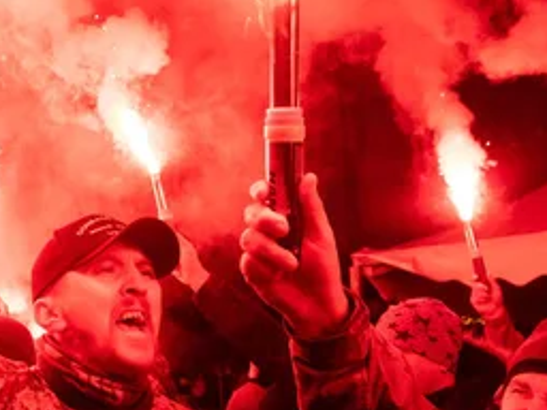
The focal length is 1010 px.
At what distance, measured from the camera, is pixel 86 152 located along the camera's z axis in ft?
30.7

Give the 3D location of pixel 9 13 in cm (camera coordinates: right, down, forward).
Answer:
(-201, -147, 760)

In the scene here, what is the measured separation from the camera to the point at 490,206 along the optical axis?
7880 mm

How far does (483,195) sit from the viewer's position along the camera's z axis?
319 inches

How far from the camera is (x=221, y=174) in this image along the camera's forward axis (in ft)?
30.3

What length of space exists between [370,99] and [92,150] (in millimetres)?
2557

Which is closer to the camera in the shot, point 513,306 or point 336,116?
point 513,306

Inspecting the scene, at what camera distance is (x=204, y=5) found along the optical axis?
339 inches

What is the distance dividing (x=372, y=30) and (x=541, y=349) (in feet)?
16.2

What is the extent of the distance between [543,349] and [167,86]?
242 inches

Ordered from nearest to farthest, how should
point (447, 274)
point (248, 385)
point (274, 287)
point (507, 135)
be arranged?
point (274, 287) < point (248, 385) < point (447, 274) < point (507, 135)

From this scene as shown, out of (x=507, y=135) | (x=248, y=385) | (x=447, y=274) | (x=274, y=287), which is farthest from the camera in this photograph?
(x=507, y=135)

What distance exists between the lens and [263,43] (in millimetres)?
9003

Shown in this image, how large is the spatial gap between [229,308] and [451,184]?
6.33ft

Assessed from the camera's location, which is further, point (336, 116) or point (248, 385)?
point (336, 116)

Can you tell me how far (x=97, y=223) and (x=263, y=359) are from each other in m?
1.60

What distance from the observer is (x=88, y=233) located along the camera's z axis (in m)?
2.92

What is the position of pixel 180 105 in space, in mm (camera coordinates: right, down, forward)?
(-827, -883, 8999)

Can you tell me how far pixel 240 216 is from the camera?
9.04m

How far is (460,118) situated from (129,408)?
5939mm

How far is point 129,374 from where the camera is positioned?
277 centimetres

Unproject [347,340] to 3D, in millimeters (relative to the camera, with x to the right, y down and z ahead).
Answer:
(143, 268, 2033)

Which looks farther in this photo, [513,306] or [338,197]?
[338,197]
